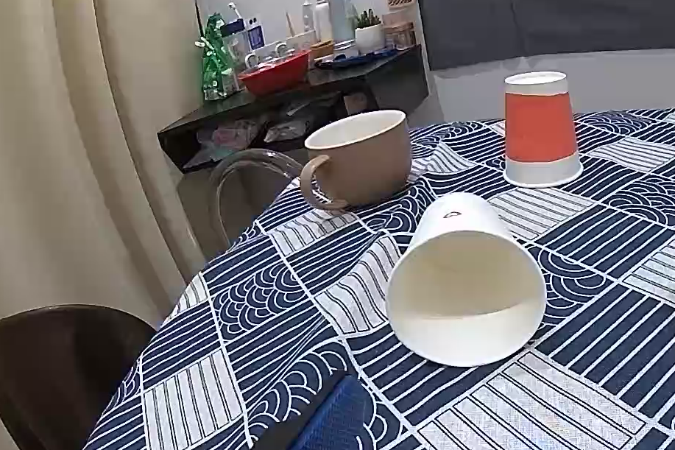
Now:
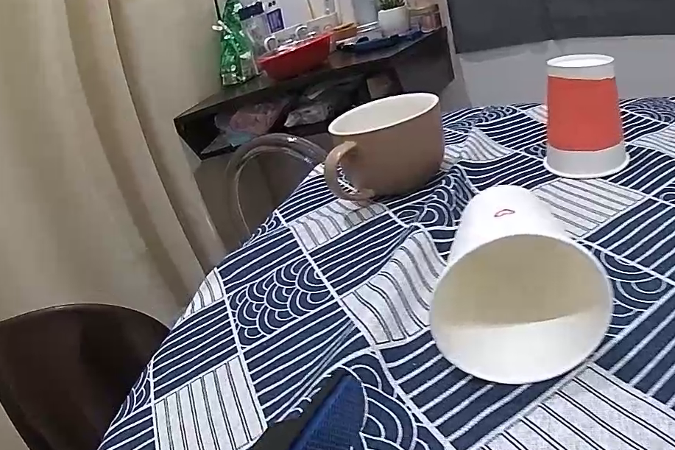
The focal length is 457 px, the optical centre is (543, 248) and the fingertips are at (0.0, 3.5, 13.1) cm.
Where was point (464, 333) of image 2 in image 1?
[417, 322]
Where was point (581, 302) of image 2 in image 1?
[520, 294]
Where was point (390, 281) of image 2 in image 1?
[357, 280]
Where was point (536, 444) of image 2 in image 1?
[479, 418]
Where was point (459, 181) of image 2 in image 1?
[424, 191]
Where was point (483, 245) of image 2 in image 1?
[428, 241]
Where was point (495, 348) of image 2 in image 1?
[444, 334]
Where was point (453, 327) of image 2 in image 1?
[406, 316]
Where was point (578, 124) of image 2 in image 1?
[533, 137]
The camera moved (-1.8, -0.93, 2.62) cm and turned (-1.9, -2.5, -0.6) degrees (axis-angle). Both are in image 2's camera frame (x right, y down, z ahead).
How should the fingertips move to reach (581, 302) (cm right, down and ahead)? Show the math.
In image 1: (520, 294)
Lens distortion: small
Without the rotation = (520, 294) rotated by (1.9, 2.5, 0.6) degrees = (540, 279)
Shift in x = 540 - 581 = -41 px
Pixels from centre = 540 - 543 = -3 px
Depth = (focal length * move right - pixels from centre * move ahead) / shift = (457 * (-1.8) - (-3) * 2.62) / (-41) = (-822.6 - (-7.86)) / (-41) = -814.74 / (-41) = 19.9 cm
Right of the camera = (x - centre x) * depth / focal length = (581 - 543) * 19.9 / 457 = 1.7 cm
Down from the camera = (y - centre y) * depth / focal length = (302 - 248) * 19.9 / 457 = 2.4 cm
Offset = (right, down, depth) - fingertips = (1.7, 2.4, 19.9) - (0.0, 3.5, 13.1) = (1.7, -1.1, 6.8) cm
Would closing now pinch that exact spot? no
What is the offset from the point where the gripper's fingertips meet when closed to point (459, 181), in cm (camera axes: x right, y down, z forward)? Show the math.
In image 1: (424, 191)
Lens distortion: too large to triangulate
Depth by eye: about 35.2 cm
Right of the camera = (x - centre x) * depth / focal length = (459 - 543) * 35.2 / 457 = -6.5 cm
Down from the camera = (y - centre y) * depth / focal length = (181 - 248) * 35.2 / 457 = -5.2 cm
Offset = (right, down, depth) - fingertips = (-6.5, -5.2, 35.2) - (0.0, 3.5, 13.1) = (-6.5, -8.7, 22.1) cm
Would closing now pinch that exact spot? no
